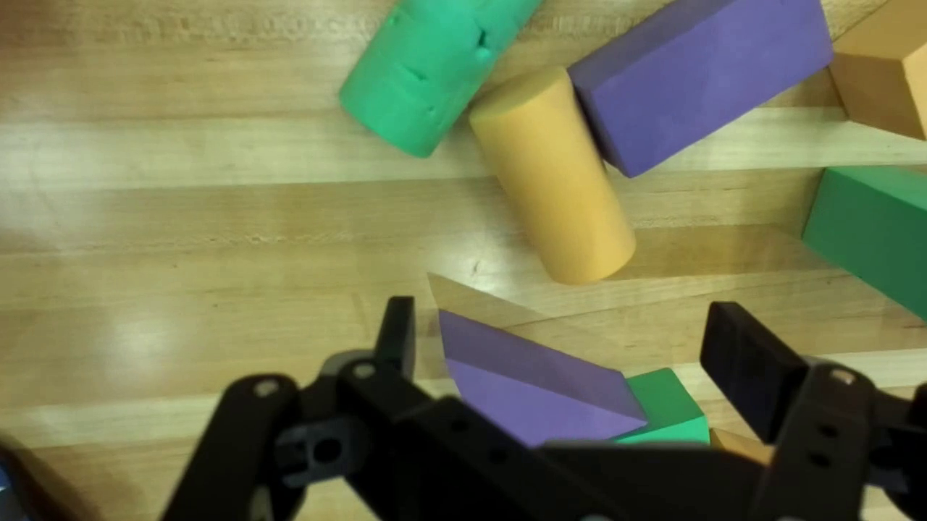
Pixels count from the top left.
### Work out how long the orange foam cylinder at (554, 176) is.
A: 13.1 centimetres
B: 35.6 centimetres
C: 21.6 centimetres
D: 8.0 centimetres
D

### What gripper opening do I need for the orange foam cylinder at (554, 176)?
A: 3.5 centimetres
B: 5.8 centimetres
A

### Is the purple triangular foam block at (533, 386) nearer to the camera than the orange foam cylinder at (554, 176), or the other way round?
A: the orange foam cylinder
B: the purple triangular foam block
A

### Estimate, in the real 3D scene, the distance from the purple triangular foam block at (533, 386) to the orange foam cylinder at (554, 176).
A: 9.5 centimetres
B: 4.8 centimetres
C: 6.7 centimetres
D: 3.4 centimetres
A

